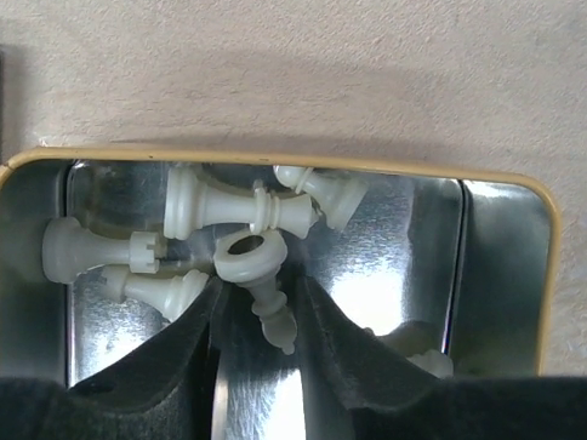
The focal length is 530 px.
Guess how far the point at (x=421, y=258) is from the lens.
About 157 mm from the camera.
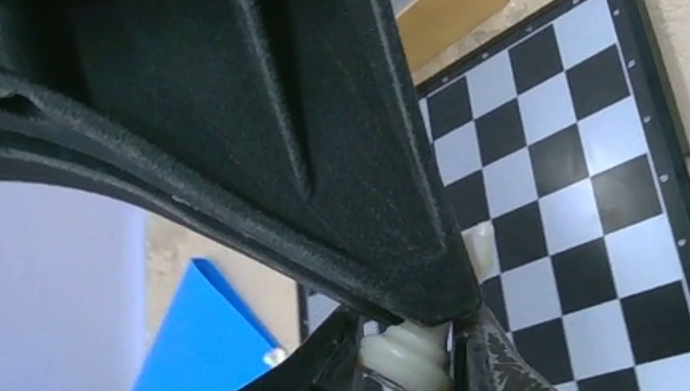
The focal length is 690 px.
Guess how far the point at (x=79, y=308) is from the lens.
About 686 mm from the camera.
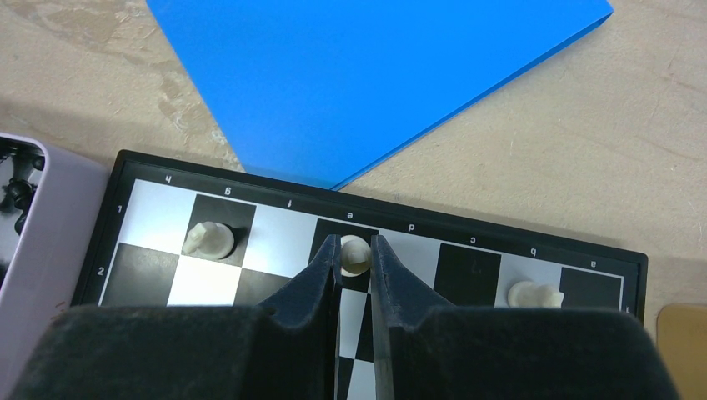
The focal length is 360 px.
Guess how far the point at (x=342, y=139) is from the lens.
About 202 mm from the camera.
